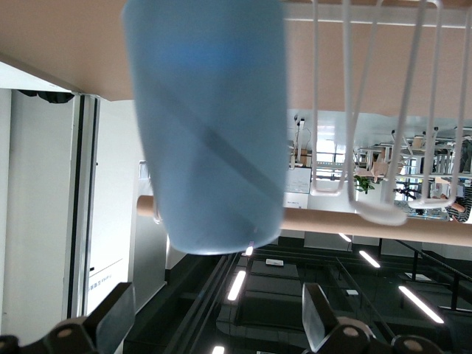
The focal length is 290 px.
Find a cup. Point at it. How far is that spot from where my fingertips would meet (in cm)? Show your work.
Where the fingertips would meet: pixel (220, 288), depth ≈ 16.4 cm
Cup: pixel (210, 125), depth ≈ 11.2 cm
Forward = object depth − fingertip depth = 11.2 − 16.4 = -5.2 cm
Right of the fingertips ≈ -0.1 cm
Down from the fingertips ≈ -8.4 cm
Straight-line distance = √(forward² + right² + down²) = √((-5.2)² + (-0.1)² + (-8.4)²) = 9.9 cm
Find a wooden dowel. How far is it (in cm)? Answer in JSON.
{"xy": [354, 219], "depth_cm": 17.1}
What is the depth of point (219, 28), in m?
0.106
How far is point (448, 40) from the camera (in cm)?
26.3
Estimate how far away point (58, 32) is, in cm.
31.6
